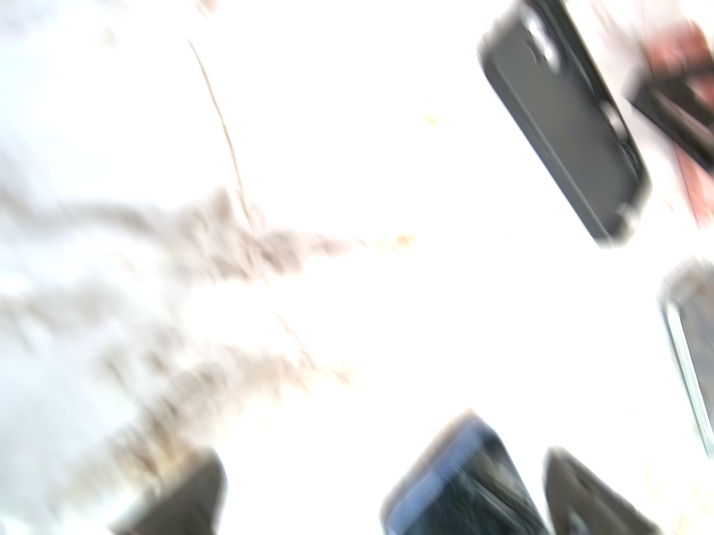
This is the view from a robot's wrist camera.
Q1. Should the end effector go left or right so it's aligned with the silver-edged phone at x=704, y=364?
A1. right

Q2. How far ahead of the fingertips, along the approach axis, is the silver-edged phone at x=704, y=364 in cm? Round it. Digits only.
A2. 14

